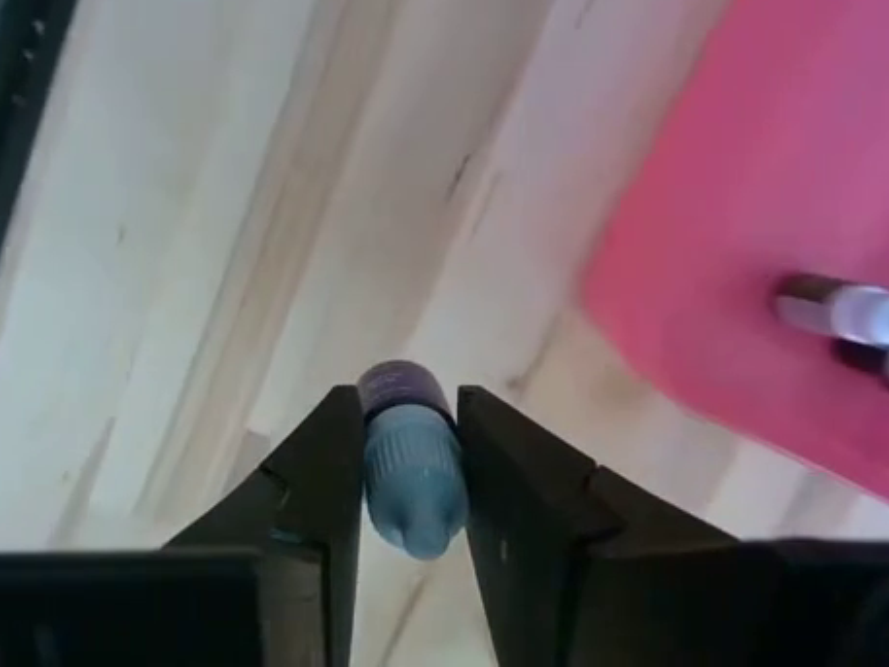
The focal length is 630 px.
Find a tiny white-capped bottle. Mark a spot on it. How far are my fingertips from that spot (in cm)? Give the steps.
Where the fingertips would meet: pixel (423, 426), depth ≈ 10.9 cm
Tiny white-capped bottle: pixel (858, 314), depth ≈ 19.2 cm
Ahead = object depth - fingertip depth = 19.2 - 10.9 = 8.3 cm
Right of the fingertips ≈ 14.2 cm
Down from the fingertips ≈ -2.0 cm
Total distance = √(ahead² + right² + down²) = √(8.3² + 14.2² + (-2.0)²) = 16.6 cm
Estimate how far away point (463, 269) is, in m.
0.217
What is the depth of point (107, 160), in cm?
20.2
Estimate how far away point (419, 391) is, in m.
0.107
